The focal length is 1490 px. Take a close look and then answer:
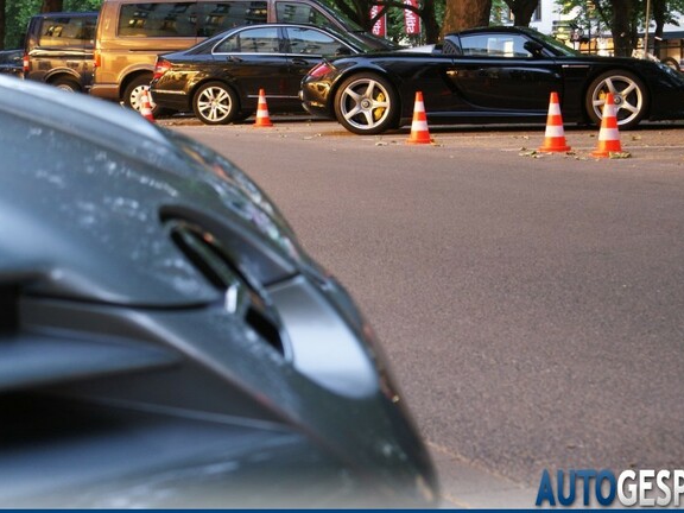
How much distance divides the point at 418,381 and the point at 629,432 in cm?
85

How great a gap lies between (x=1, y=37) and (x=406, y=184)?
45.7 metres

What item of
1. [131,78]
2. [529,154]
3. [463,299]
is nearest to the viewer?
[463,299]

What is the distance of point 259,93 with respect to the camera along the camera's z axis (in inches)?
872

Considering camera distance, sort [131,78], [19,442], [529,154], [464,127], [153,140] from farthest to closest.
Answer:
1. [131,78]
2. [464,127]
3. [529,154]
4. [153,140]
5. [19,442]

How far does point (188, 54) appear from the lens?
22598 millimetres

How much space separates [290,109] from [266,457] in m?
21.3

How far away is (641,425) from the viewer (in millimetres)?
4321

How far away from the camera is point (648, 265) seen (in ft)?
24.4

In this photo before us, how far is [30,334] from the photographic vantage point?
1.52m

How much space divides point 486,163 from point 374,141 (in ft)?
12.1

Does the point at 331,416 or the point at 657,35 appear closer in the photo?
the point at 331,416

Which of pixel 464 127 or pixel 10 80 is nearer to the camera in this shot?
pixel 10 80

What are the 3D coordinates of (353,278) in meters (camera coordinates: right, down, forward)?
(0.05, 0.10, 7.04)

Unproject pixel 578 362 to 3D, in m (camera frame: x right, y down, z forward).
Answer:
(0.83, 0.37, 5.17)

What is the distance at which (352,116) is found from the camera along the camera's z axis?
18968mm

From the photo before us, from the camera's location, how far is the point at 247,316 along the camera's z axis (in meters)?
1.69

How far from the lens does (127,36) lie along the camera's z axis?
25.4m

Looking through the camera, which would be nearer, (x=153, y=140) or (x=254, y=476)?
(x=254, y=476)

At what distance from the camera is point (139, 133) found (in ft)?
7.29

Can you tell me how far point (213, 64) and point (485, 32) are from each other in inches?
199

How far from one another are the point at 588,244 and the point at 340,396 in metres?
6.71

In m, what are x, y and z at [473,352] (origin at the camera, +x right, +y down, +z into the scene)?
(0.47, 0.35, 5.37)
